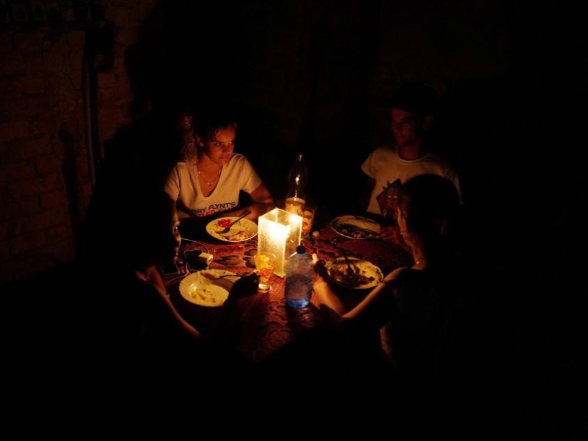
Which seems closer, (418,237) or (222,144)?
(418,237)

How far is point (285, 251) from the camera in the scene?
239cm

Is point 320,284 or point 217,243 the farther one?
point 217,243

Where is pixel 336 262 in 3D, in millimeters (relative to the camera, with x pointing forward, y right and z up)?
(2534, 262, -255)

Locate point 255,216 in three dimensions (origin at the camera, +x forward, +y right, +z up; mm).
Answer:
(3082, -283, 32)

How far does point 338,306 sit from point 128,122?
3.23 metres

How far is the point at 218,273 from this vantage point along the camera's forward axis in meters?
2.31

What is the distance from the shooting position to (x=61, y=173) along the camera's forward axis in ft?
12.9

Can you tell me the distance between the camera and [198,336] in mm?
1868

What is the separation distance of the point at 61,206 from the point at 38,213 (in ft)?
0.64

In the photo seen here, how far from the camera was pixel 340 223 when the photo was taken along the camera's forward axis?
306 cm

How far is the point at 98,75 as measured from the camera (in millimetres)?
3910

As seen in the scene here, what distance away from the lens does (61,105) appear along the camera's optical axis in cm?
375

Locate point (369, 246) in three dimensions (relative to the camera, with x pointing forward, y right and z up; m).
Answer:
(2.80, 0.51, -0.18)

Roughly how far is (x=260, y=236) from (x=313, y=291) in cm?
42

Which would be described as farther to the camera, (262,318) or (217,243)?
(217,243)

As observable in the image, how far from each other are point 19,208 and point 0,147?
560mm

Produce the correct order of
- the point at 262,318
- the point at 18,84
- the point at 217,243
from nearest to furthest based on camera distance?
the point at 262,318 → the point at 217,243 → the point at 18,84

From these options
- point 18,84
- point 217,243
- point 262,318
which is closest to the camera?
point 262,318

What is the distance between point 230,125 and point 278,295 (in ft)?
4.75

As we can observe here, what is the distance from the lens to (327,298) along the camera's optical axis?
214cm

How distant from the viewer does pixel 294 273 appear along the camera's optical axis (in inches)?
81.7

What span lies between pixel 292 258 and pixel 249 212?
1.05 metres
